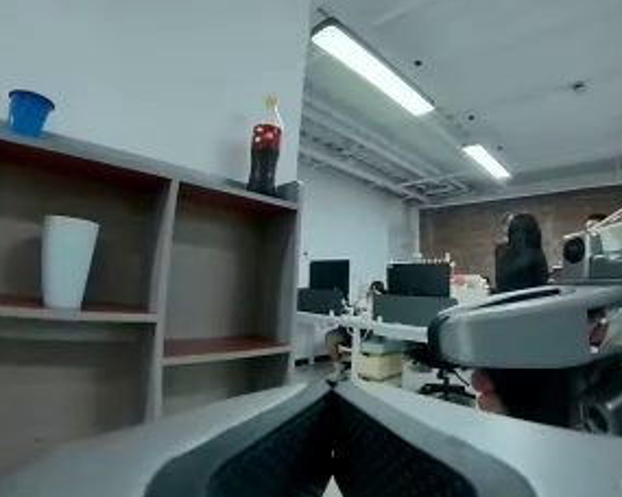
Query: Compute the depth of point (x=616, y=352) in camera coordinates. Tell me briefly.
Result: The distance between the lens and point (x=616, y=352) is 0.14m.
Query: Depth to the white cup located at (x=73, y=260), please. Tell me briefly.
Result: The white cup located at (x=73, y=260) sits 0.41m from the camera.
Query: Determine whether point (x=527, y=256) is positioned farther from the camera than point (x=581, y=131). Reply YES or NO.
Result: NO
